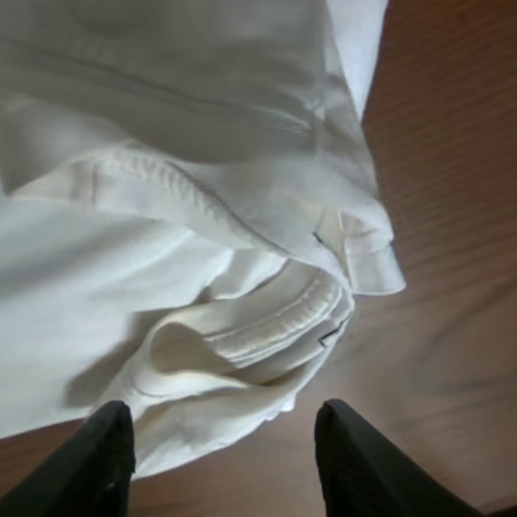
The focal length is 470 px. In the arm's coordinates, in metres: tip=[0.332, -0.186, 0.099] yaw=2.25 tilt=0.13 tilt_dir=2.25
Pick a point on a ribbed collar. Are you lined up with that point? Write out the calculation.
Ribbed collar: pixel (266, 325)
Where the gripper would land: (196, 272)
Offset right in the image ~ 0.023 m
Offset up in the image ~ -0.018 m
Image right, in the arm's axes = (cos(yaw), sin(yaw)) = (cos(2.25), sin(2.25)) = (-0.628, 0.778)
Image up, in the arm's axes = (-sin(yaw), cos(yaw)) = (-0.778, -0.628)
Move = offset right * image right + offset up * image up = 0.023 * (-0.628, 0.778) + (-0.018) * (-0.778, -0.628) = (0.000, 0.029) m
New position = tip + move = (0.332, -0.186) + (0.000, 0.029) = (0.332, -0.157) m
Distance to move = sqrt(0.000**2 + 0.029**2) = 0.029 m
Lined up (within 0.02 m)? 0.029 >= 0.02, so no
